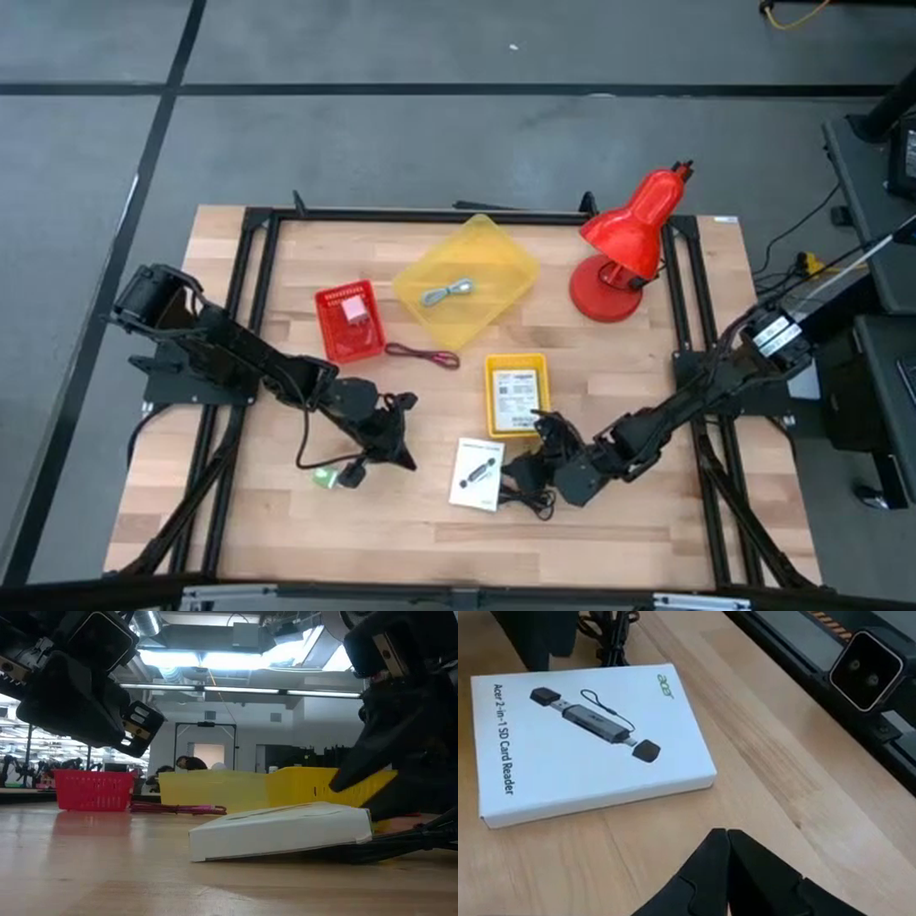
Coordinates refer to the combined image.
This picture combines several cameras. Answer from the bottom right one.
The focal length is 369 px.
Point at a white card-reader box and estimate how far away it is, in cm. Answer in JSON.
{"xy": [588, 741], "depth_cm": 19.2}
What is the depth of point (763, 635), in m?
0.330
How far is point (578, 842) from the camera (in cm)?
17.5
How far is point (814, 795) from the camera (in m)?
0.221
